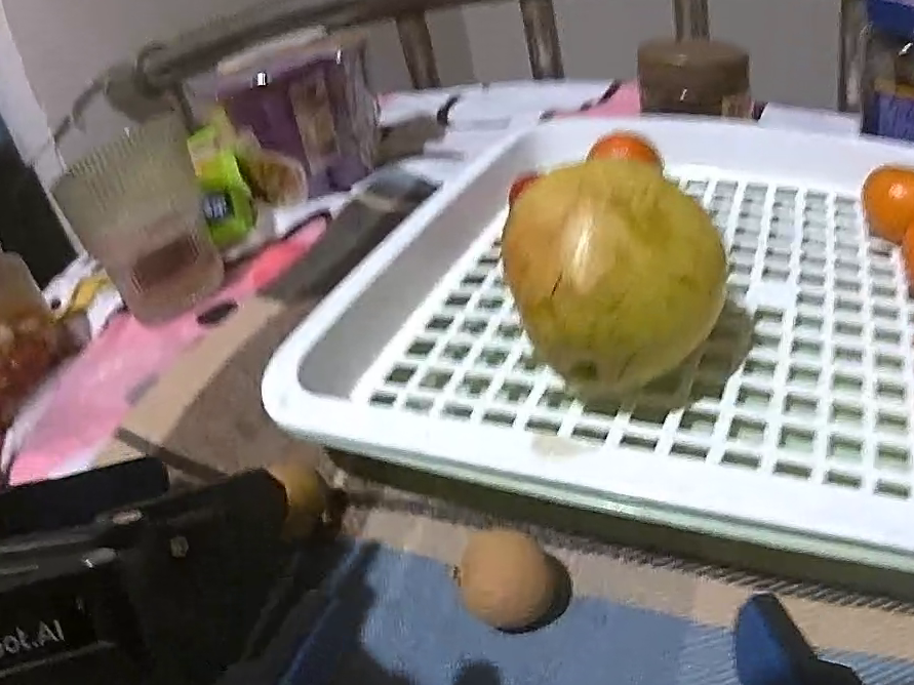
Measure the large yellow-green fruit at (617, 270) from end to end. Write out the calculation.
Actual size ≈ 6.6 cm
Endpoints: (576, 165), (659, 374)
Size in the image = √((659 − 576)² + (374 − 165)²) = 225 px
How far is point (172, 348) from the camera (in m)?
0.303
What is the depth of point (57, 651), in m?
0.084
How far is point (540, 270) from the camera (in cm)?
16.9
